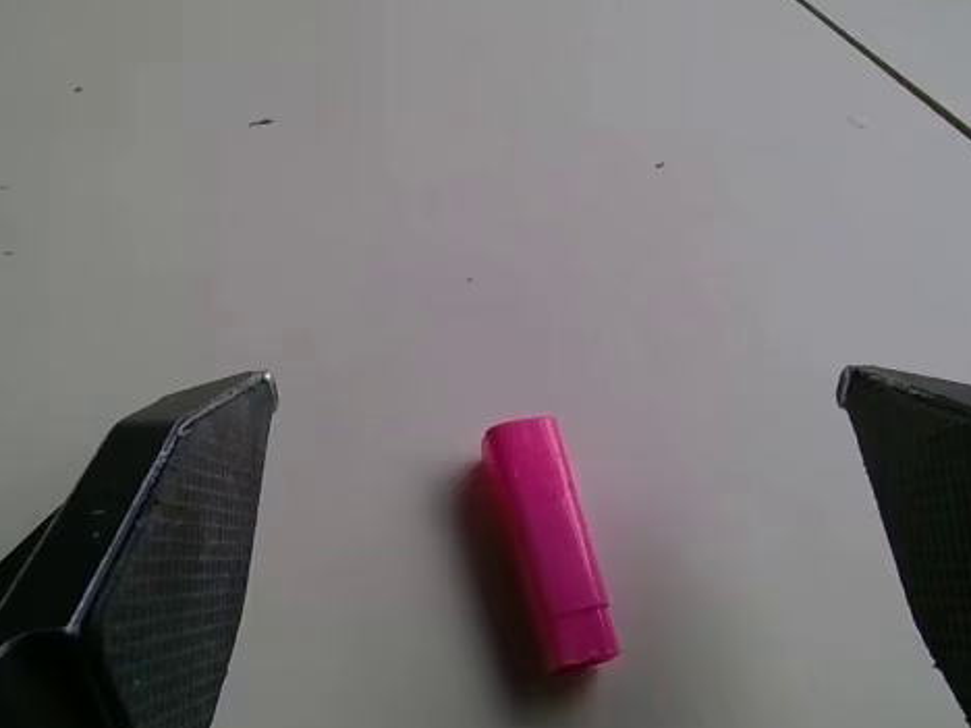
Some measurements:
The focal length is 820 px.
The cap is roughly 12 millimeters across.
The distance from the camera to the cap is 113 millimeters.
The actual length of the cap is close to 36 millimeters.
